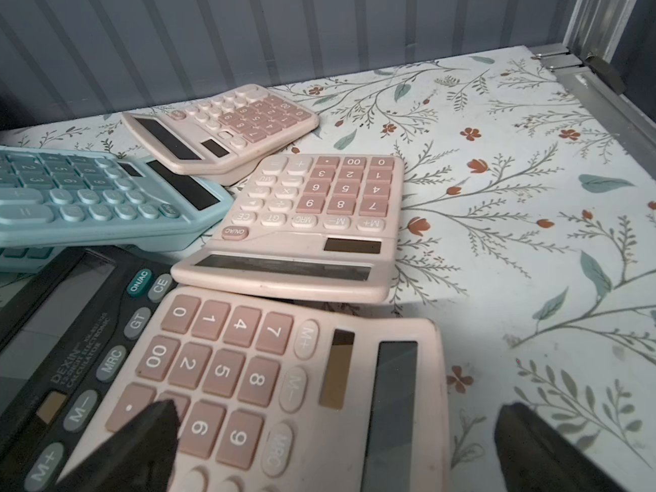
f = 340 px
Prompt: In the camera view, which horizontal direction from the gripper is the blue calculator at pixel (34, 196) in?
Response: left

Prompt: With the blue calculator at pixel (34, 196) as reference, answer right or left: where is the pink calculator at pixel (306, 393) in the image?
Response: right

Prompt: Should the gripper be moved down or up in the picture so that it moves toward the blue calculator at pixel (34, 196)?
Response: up

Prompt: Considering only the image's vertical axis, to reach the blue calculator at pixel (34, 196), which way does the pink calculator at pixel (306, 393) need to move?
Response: up

